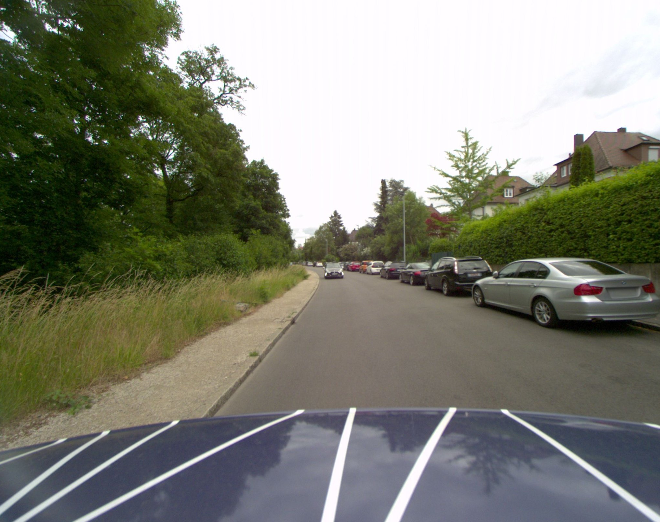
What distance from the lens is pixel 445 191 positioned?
103ft

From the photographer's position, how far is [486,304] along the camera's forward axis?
26.0ft

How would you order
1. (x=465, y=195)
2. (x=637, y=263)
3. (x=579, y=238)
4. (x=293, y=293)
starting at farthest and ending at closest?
1. (x=465, y=195)
2. (x=293, y=293)
3. (x=579, y=238)
4. (x=637, y=263)

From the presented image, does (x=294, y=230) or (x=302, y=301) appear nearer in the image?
(x=302, y=301)

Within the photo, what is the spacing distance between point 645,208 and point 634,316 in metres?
3.85

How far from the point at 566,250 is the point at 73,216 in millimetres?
15331

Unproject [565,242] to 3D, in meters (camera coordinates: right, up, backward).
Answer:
(8.25, 0.63, -9.67)

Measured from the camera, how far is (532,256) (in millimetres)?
10859

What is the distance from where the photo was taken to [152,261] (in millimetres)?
8060

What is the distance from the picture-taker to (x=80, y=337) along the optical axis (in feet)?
15.0

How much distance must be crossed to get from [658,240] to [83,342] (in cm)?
1146

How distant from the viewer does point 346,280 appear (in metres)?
25.3

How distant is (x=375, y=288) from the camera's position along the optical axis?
56.3 feet

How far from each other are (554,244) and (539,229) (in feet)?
3.14

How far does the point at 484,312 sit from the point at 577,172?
11.9 meters

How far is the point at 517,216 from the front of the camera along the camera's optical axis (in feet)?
40.3

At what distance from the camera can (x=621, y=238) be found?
7.62 m

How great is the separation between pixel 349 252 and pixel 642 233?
56541mm

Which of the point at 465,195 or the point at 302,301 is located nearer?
the point at 302,301

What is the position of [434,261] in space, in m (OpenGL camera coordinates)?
(8.03, -0.06, -21.90)

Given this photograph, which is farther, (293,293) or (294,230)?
(294,230)

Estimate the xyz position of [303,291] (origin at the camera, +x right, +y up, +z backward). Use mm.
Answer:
(-1378, -1679, -16476)

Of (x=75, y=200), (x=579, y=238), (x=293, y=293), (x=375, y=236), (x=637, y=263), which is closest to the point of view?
(x=637, y=263)
